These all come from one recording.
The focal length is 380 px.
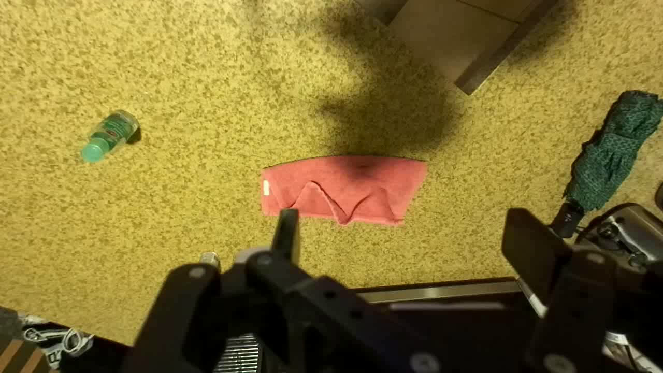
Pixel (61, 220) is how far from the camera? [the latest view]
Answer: 64.5 centimetres
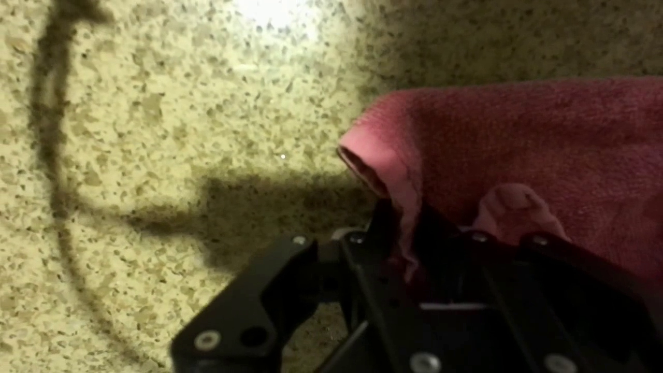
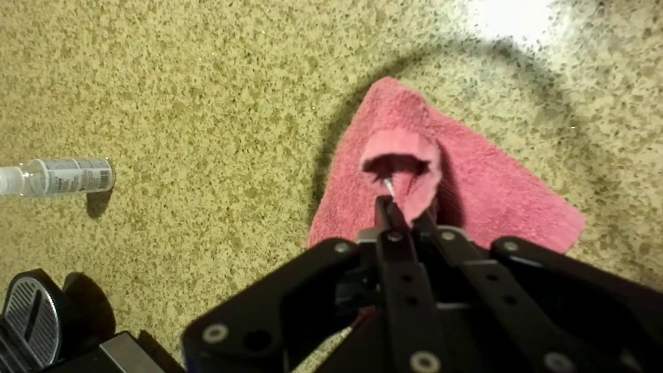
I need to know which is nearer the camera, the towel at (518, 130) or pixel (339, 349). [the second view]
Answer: pixel (339, 349)
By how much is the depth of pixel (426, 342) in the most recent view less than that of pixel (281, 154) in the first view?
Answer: 53.7 centimetres
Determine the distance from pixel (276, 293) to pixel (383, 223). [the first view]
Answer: 57.8 centimetres
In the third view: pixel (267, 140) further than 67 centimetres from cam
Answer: no
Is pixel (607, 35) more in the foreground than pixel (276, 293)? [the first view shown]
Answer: no
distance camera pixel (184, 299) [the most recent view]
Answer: 35.6 centimetres
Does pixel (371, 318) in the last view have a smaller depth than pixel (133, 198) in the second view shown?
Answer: yes
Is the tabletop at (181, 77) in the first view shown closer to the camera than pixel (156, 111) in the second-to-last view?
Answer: no
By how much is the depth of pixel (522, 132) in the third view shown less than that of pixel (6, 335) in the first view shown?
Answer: 65.3 centimetres
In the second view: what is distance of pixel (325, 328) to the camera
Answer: 17.6 centimetres
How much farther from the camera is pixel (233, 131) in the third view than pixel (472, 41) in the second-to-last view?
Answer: 15.6 centimetres
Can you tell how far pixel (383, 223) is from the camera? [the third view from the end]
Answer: 66.8 centimetres
